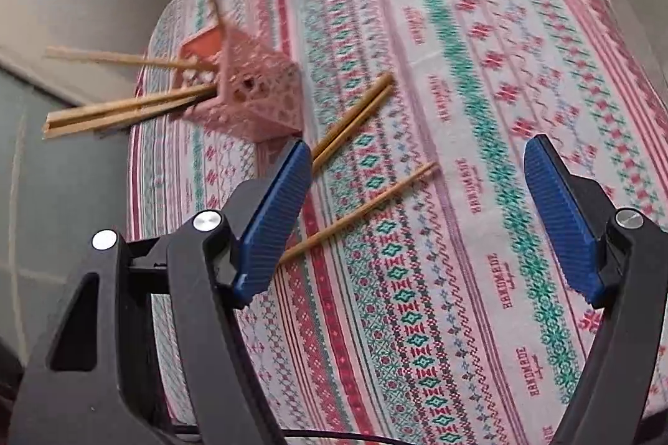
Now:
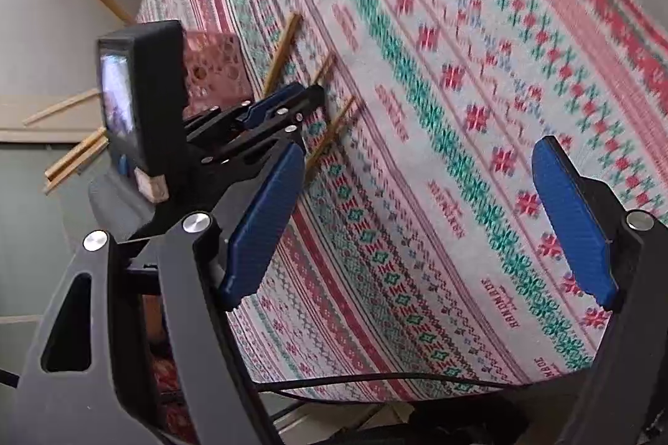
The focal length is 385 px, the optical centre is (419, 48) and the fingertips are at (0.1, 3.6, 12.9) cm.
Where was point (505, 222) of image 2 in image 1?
[555, 297]
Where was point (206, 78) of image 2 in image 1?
[267, 98]
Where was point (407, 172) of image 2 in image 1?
[469, 241]
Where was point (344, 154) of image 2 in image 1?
[402, 214]
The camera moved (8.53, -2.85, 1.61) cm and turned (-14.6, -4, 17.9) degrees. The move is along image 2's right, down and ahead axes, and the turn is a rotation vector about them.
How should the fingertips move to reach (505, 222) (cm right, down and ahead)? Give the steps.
In image 1: (555, 297)
Lens distortion: too large to triangulate
Depth ≈ 19.5 cm
Right of the camera ≈ 4.8 cm
Down from the camera ≈ 9.7 cm
From the fingertips = (right, down, depth) − fingertips = (4.8, 9.7, 19.5) − (0.1, 3.6, 12.9) = (4.7, 6.1, 6.6) cm
Between the fingers? no
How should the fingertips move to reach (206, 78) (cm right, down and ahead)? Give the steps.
In image 1: (267, 98)
Lens distortion: too large to triangulate
Depth ≈ 29.2 cm
Right of the camera ≈ -18.3 cm
Down from the camera ≈ 2.6 cm
From the fingertips = (right, down, depth) − fingertips = (-18.3, 2.6, 29.2) − (0.1, 3.6, 12.9) = (-18.4, -1.0, 16.3) cm
Between the fingers? no
